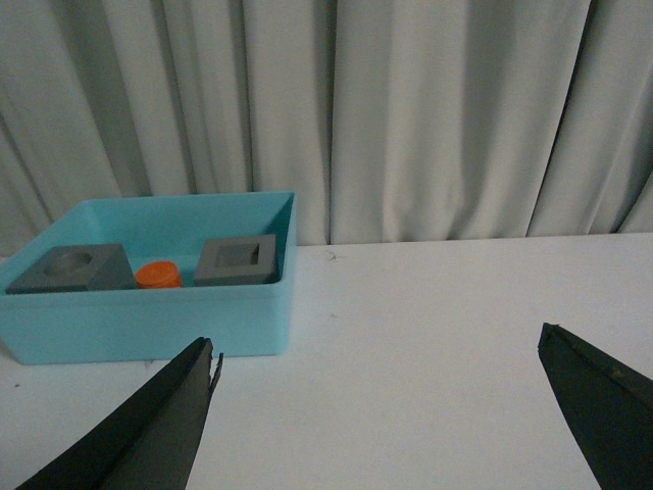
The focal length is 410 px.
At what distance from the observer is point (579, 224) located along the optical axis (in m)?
0.653

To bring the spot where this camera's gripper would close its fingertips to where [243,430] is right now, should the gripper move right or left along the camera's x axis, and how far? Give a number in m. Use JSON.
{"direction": "left", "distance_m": 0.086}

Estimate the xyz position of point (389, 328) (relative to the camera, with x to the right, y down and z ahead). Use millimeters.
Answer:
(75, 94, 491)

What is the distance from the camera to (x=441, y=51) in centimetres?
51.5

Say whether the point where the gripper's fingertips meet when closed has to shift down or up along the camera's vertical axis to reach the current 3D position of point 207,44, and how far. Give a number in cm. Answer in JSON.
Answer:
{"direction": "up", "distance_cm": 26.9}

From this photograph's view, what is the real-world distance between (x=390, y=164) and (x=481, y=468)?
0.390 metres

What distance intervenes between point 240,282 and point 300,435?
0.172 m

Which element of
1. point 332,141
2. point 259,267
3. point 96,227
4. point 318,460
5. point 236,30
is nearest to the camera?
point 318,460

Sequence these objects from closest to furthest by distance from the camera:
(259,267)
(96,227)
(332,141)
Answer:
(259,267), (332,141), (96,227)

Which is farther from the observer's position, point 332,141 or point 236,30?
point 332,141

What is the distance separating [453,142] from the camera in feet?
1.919

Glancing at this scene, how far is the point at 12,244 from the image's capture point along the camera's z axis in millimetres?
658

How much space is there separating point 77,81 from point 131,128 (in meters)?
0.082

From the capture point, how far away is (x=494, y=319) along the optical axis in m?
0.501

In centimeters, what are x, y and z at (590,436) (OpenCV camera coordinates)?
(5.5, 3.9, 8.5)

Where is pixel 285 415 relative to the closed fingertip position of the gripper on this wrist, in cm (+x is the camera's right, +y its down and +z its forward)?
(-4.8, 13.7, 28.8)

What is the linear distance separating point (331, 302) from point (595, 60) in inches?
17.88

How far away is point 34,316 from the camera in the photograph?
0.412 meters

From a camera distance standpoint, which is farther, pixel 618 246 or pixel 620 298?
pixel 618 246

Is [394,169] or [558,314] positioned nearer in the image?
[558,314]

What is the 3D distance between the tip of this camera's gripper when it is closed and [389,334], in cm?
39.5

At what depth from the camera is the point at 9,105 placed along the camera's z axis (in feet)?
1.717

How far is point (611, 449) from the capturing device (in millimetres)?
79

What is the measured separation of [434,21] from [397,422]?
459 millimetres

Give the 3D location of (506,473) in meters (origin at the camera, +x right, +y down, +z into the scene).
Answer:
(0.150, 0.186, 0.336)

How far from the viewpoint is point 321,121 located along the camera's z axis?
55.6 centimetres

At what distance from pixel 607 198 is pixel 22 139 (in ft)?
2.842
